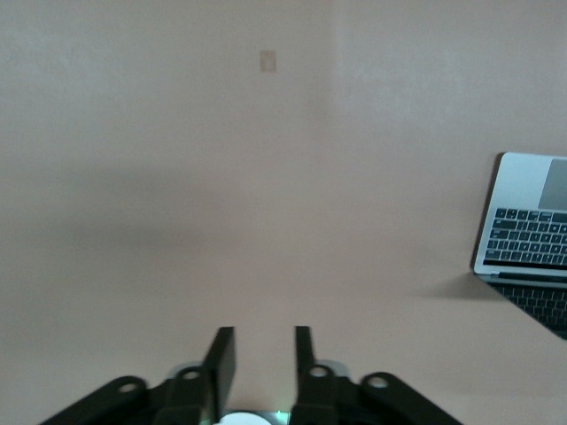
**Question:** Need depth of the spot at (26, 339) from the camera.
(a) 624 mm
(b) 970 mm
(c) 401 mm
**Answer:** a

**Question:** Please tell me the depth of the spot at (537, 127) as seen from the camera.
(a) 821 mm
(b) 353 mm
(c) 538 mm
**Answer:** c

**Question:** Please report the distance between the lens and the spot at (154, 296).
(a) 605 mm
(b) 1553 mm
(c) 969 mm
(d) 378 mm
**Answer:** a

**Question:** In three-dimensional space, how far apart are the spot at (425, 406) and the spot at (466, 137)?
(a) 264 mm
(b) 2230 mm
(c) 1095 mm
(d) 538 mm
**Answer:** d

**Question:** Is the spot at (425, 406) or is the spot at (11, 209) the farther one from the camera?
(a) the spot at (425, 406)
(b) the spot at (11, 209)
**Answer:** b

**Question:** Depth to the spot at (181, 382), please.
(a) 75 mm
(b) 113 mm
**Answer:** b

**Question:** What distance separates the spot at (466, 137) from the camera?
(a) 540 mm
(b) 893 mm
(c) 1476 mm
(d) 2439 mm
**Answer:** a

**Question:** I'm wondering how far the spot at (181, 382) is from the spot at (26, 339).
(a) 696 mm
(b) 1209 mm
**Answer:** a

